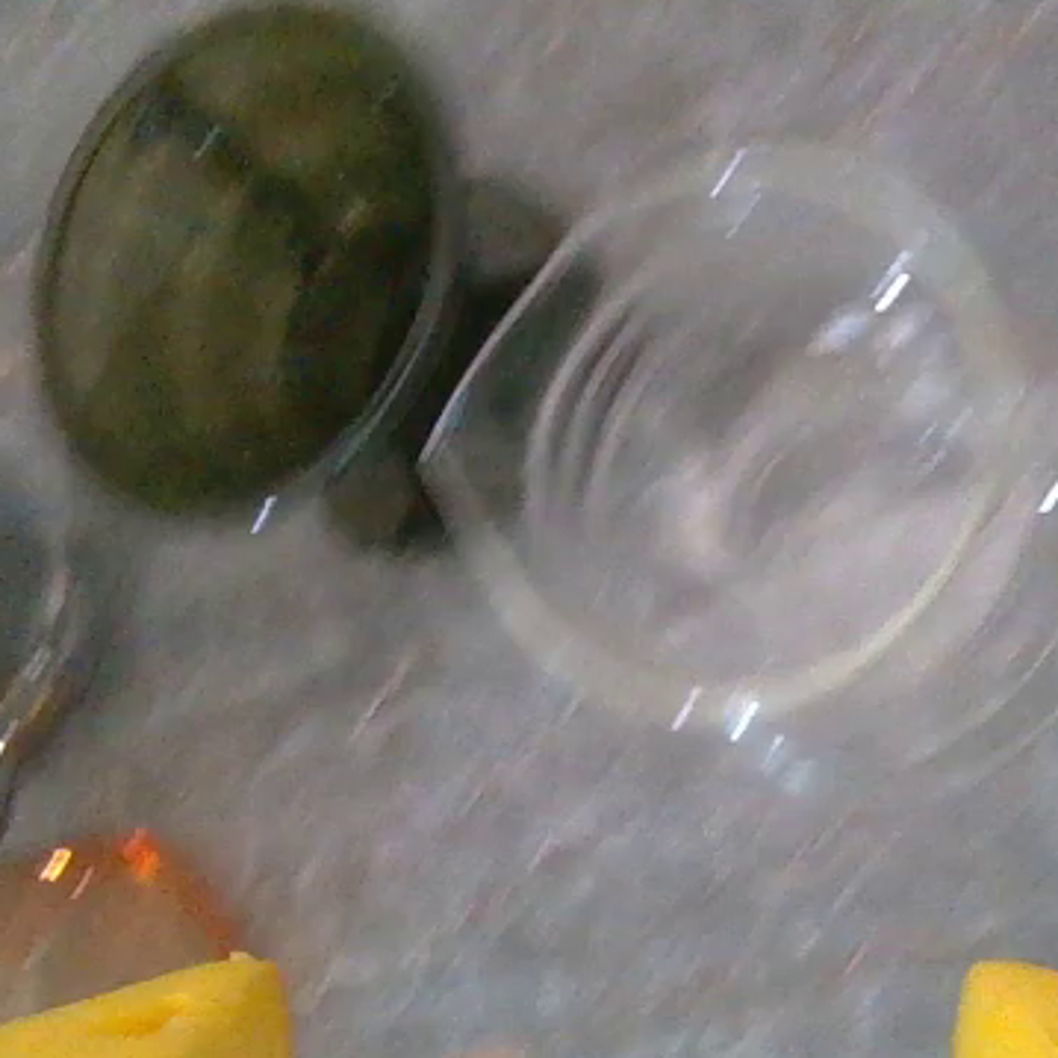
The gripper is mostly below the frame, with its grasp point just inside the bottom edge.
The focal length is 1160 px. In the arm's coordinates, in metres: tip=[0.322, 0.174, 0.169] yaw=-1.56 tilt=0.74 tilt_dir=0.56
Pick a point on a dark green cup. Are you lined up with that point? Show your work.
Dark green cup: pixel (240, 257)
Going straight down, the gripper lands at: (958, 868)
Gap right in the picture ≈ -0.143 m
Gap up in the picture ≈ 0.136 m
Picture right, in the arm's axes = (cos(yaw), sin(yaw)) = (cos(-1.56), sin(-1.56)) = (0.011, -1.000)
Picture up, in the arm's axes = (-sin(yaw), cos(yaw)) = (1.000, 0.011)
Move = gap right × picture right + gap up × picture up = -0.143 × (0.011, -1.000) + 0.136 × (1.000, 0.011) = (0.134, 0.144) m
Goal = tip + move = (0.322, 0.174) + (0.134, 0.144) = (0.456, 0.318) m
Length of the move = √(0.134² + 0.144²) = 0.197 m
Lined up (within 0.02 m)? 0.197 ≥ 0.02, so no
